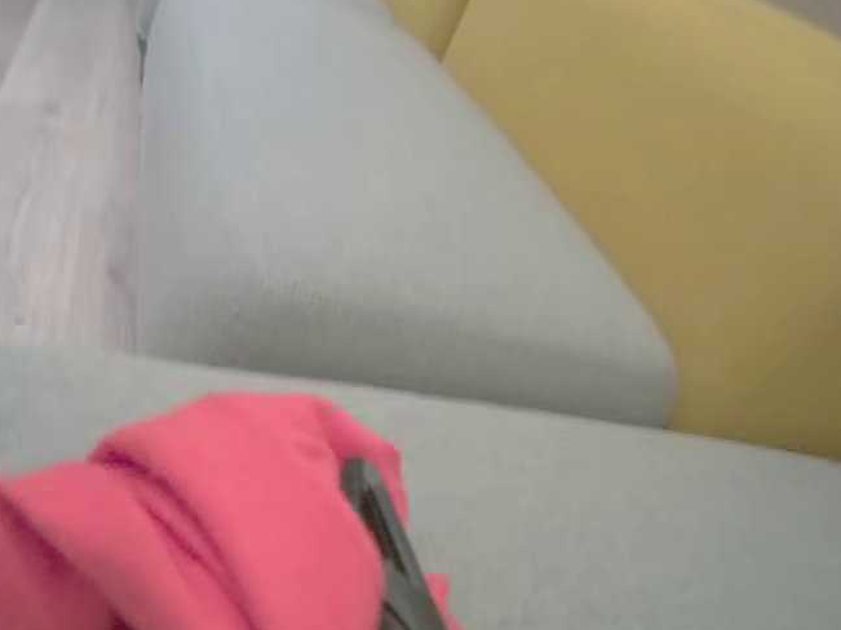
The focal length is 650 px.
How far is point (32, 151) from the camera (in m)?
1.205
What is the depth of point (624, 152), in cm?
87.4
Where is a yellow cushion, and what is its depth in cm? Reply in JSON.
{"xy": [833, 226], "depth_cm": 63.0}
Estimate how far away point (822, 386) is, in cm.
69.0
